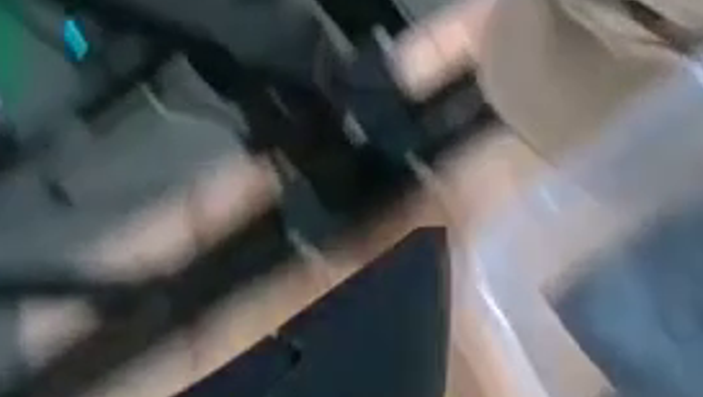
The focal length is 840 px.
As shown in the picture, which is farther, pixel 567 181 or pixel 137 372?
pixel 137 372

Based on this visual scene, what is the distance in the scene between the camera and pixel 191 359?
0.70m

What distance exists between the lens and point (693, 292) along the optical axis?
0.871 feet

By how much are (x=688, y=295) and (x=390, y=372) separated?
0.22 m

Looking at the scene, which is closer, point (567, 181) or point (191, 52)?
point (567, 181)

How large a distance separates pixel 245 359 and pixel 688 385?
0.768 ft

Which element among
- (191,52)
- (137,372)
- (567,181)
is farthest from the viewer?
(137,372)

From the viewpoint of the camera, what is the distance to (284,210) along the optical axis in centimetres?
70.2

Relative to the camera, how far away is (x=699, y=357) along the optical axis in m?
0.27

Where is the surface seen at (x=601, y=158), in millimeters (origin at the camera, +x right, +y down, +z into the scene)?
(115, -18, 371)

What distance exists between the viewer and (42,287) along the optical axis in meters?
0.68

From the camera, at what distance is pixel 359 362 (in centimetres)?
7.1

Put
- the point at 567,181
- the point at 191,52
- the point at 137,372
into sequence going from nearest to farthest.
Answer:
1. the point at 567,181
2. the point at 191,52
3. the point at 137,372

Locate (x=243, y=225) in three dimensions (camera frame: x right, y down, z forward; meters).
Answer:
(-0.085, 0.021, 0.730)

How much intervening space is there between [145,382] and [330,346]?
672mm

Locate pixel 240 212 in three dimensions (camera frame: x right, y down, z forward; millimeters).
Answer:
(-89, 10, 745)

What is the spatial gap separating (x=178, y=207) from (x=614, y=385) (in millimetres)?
583

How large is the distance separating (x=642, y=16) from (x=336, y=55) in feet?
0.79

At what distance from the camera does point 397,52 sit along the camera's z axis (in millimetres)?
767

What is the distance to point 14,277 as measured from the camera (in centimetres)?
67.0

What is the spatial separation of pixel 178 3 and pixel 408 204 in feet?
0.72

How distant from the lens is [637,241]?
28.2 centimetres
